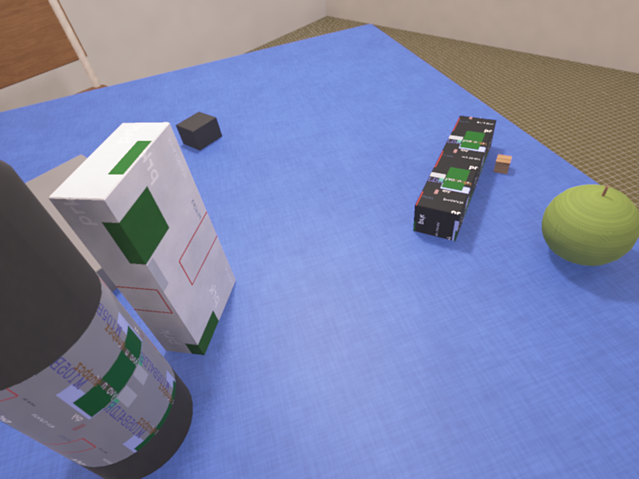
Please report the distance between the lens and the box @ (x=454, y=179). Use inches. Number only. Answer: 17.6
Tell me the distance from the viewpoint to the block @ (x=199, y=130). Use inches. Number only. Answer: 24.2
Estimate the camera's range to the spot at (x=295, y=106). Use inches. Number only. Answer: 27.5
Is the cube @ (x=502, y=164) more remote from the camera than the spot at (x=20, y=243)? Answer: Yes
Tell me the distance between the box @ (x=454, y=179) and the cube @ (x=502, y=164). Use inches. Number only. Answer: 3.8
What's the range from the camera to the spot at (x=178, y=219)? Use inches. Number only. Answer: 12.5
What's the distance to the spot at (x=458, y=120) from the camera position? Use inches. Number only. Answer: 20.9
From this vantage point, how far off is the spot at (x=634, y=104)? Use inches. Number only. Answer: 75.8
